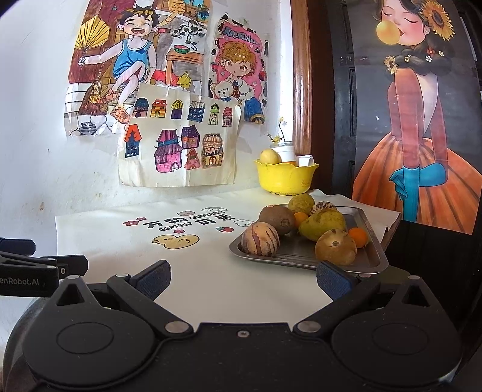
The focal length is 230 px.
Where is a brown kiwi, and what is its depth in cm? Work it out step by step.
Position in the image: (277, 219)
Edges: (263, 208), (295, 229)
Apparent span = √((295 − 263)² + (229 − 208)²) = 38 px
Real span ≈ 6.1 cm
Distance = focal length × real span ÷ apparent span = 230 × 6.1 ÷ 38 = 36.9 cm
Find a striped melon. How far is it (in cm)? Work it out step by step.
Position in the image: (260, 239)
Edges: (241, 236), (279, 241)
Apparent span = √((279 − 241)² + (241 − 236)²) = 38 px
Real span ≈ 4.7 cm
Distance = focal length × real span ÷ apparent span = 230 × 4.7 ÷ 38 = 28.4 cm
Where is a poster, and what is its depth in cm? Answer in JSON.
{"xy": [422, 136], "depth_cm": 64.4}
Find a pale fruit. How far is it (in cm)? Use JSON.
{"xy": [270, 157], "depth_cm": 64.2}
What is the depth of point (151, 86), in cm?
45.6
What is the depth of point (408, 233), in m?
0.746
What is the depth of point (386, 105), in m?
0.713
